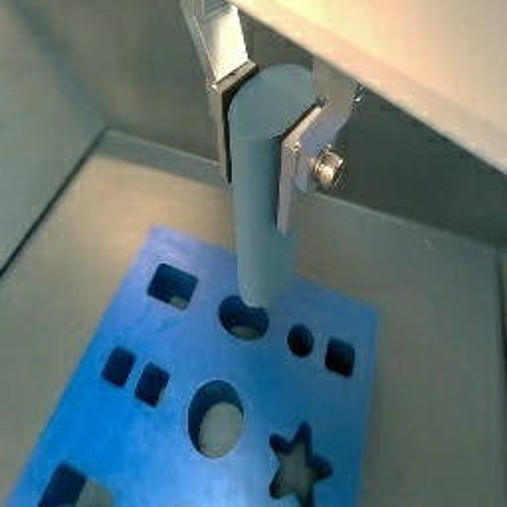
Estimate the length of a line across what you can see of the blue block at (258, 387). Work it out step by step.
True span ≈ 23.3 cm
Edge pixels: (79, 365), (366, 401)
Apparent span = sqrt((366 - 79)^2 + (401 - 365)^2) = 289 px
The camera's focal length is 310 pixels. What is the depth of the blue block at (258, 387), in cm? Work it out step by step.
Depth = focal length * true span / apparent span = 310 * 23.3 / 289 = 25.0 cm
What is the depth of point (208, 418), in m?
0.277
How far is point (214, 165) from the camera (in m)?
0.425
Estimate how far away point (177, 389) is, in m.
0.245
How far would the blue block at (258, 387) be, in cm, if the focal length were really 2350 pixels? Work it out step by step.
Depth = focal length * true span / apparent span = 2350 * 23.3 / 289 = 189.5 cm
